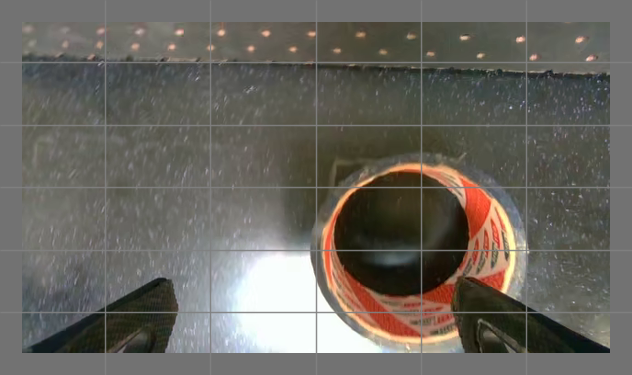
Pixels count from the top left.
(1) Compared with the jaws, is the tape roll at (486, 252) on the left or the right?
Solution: Right.
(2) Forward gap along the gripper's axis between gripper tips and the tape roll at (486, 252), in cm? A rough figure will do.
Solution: About 4 centimeters.
